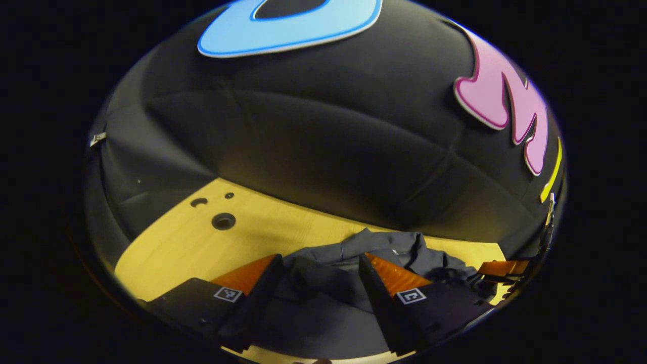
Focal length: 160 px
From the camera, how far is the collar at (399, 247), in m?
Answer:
I'd estimate 0.300 meters.
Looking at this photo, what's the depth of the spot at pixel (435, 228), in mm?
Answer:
308 millimeters.
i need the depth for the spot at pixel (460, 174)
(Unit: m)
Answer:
It's roughly 0.191 meters from the lens.
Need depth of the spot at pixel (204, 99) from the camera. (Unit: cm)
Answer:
Approximately 19.5 centimeters.
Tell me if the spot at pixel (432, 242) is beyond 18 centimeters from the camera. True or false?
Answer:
true
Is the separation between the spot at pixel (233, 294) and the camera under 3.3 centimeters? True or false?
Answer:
false
